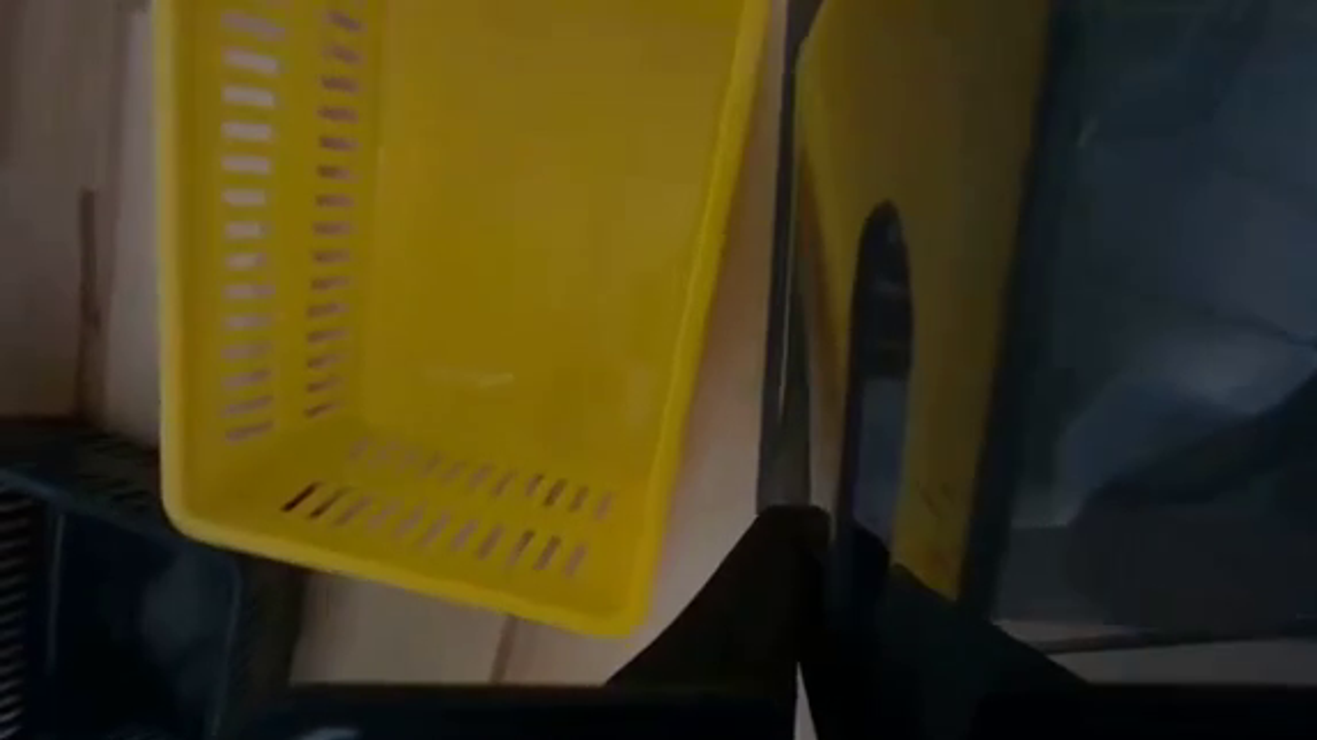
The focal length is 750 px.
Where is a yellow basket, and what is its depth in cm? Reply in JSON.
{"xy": [437, 299], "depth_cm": 20.7}
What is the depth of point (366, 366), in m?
0.214
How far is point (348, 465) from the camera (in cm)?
20.2
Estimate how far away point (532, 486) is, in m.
0.210
